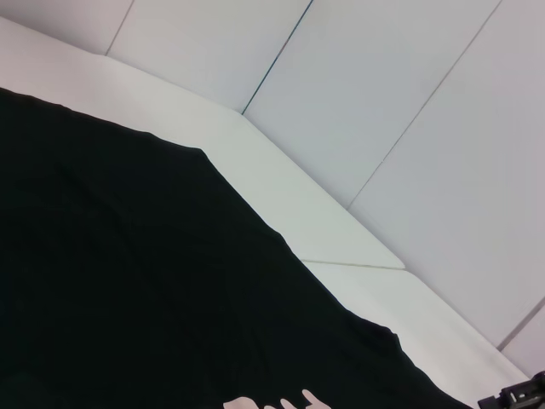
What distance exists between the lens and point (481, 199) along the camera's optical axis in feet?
2.994

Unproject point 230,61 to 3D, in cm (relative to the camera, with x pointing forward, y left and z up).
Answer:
(115.2, 8.0, 32.4)

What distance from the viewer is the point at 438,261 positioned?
0.948 meters

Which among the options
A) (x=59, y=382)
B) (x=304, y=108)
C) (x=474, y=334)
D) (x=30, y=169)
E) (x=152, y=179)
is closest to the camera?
(x=59, y=382)

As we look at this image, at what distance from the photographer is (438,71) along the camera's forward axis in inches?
38.66

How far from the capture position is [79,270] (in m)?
0.395

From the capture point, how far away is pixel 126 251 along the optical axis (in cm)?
45.4

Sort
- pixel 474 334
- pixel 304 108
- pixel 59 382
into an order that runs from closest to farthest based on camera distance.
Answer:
pixel 59 382 < pixel 474 334 < pixel 304 108

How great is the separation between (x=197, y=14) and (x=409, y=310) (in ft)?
2.249

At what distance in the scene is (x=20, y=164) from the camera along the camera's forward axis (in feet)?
1.547

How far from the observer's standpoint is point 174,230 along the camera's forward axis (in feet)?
1.769

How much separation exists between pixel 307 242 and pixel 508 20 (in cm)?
54.8

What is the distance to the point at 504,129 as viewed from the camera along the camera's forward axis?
90.2 cm

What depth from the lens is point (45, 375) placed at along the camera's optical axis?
29.5 cm

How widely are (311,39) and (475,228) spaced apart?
0.555m

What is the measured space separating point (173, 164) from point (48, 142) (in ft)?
0.596

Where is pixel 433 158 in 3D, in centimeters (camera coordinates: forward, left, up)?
(97.3, -31.0, 9.2)

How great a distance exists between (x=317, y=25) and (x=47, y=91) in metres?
0.686

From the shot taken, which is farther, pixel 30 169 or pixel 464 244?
pixel 464 244

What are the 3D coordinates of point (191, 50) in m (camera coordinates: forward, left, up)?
(1.071, 0.155, 0.323)

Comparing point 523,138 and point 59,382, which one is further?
point 523,138

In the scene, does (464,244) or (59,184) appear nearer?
(59,184)

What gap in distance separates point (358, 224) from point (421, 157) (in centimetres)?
17.6
